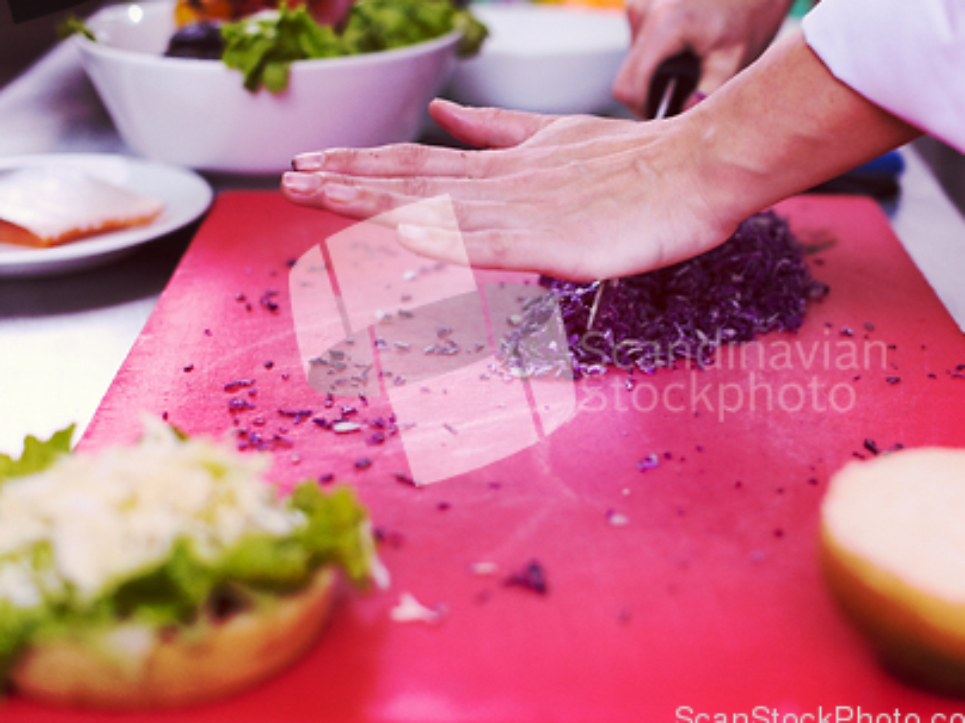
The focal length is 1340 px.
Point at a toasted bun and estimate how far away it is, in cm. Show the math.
Position in the image: (177, 657)
Endpoints: (17, 690), (326, 623)
Apparent size = sqrt((326 - 17)^2 + (690 - 623)^2) = 316 px
Real size: about 10.0 cm
Distance from the camera = focal length * real size / apparent size = 1340 * 10.0 / 316 = 42.4 cm
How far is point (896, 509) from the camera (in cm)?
45.6
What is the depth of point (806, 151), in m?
0.595
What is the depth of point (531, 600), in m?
0.474
